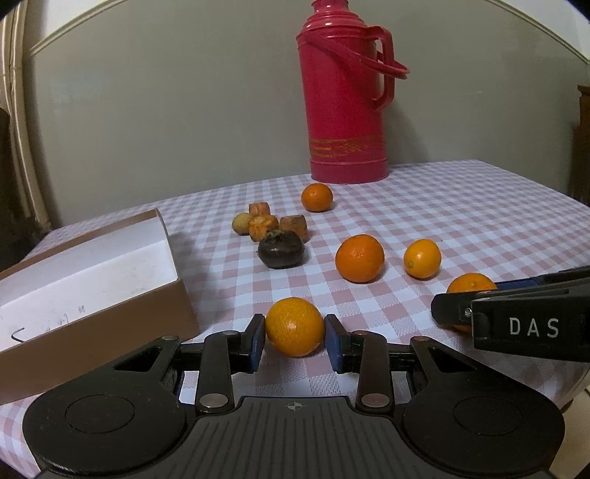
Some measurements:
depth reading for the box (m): 0.239
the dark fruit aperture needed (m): 0.041
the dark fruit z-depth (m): 0.239
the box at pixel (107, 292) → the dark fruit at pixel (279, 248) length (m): 0.188
